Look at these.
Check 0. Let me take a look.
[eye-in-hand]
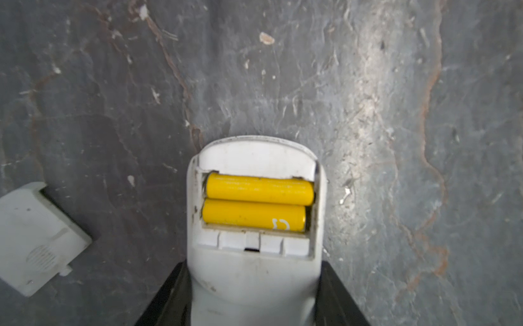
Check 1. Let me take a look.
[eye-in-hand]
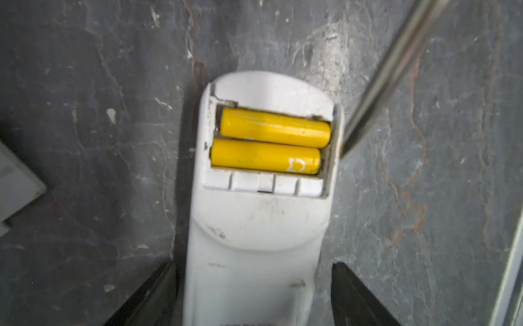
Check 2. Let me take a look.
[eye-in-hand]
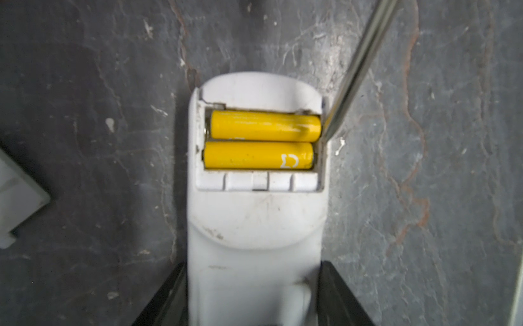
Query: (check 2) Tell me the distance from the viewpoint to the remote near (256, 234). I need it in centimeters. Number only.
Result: 8.0
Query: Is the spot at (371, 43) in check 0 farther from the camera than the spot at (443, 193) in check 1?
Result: No.
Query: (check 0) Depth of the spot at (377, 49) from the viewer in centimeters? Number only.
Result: 9.1
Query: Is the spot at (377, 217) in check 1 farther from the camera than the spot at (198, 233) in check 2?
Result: Yes.
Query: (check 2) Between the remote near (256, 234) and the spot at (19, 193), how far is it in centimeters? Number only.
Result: 9.4
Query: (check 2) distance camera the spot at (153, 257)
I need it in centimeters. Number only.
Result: 9.6
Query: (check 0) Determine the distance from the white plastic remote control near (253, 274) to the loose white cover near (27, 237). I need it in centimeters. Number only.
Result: 11.4
